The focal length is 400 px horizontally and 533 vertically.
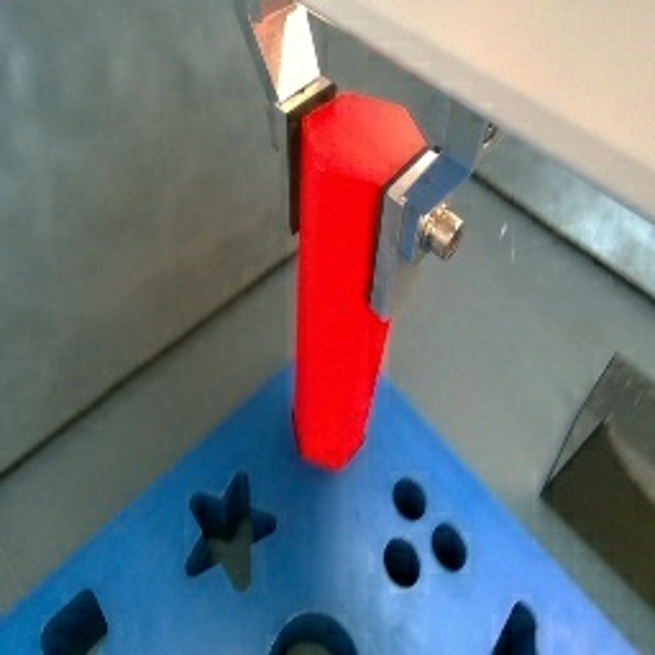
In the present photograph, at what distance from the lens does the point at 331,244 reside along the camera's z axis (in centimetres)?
13.1

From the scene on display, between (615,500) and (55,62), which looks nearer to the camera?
(615,500)

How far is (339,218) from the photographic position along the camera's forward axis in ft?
0.410

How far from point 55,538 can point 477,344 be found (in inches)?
12.71

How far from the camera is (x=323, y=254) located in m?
0.134

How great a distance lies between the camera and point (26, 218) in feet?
0.819

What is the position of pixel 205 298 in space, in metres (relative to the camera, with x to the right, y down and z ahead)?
(-0.093, -0.020, 0.329)

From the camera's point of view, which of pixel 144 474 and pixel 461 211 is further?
pixel 461 211

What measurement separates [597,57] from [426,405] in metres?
0.261

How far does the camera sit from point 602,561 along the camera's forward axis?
0.843 ft

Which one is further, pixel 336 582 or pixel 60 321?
pixel 60 321

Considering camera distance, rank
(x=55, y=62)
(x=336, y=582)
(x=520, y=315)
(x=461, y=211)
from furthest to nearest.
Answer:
(x=461, y=211), (x=520, y=315), (x=55, y=62), (x=336, y=582)

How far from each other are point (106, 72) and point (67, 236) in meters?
0.090

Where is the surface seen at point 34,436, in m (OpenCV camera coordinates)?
(-0.184, 0.051, 0.256)

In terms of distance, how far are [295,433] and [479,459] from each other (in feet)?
0.476

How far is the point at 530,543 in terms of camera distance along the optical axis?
20.7cm

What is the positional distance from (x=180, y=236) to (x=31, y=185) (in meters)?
0.097

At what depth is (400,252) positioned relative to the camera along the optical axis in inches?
4.68

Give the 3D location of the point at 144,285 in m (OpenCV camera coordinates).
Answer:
(-0.130, -0.025, 0.297)

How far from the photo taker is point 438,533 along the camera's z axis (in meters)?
0.213

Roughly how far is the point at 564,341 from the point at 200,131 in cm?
33.9

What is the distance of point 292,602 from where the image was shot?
0.185 m

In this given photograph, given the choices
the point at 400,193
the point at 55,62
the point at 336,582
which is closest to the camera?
the point at 400,193
